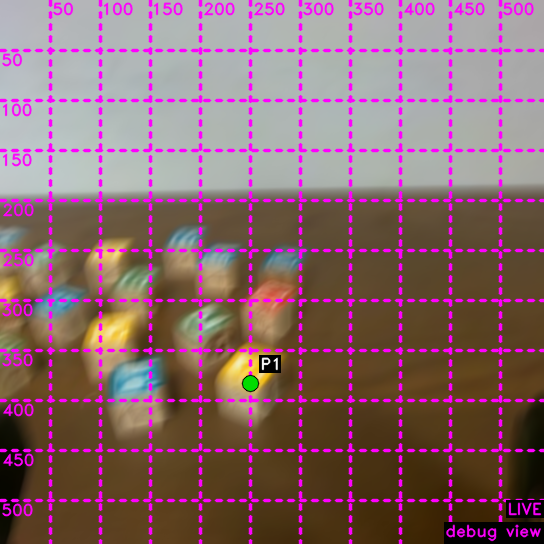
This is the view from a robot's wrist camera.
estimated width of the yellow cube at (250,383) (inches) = 1.7
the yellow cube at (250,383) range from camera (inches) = 11.7
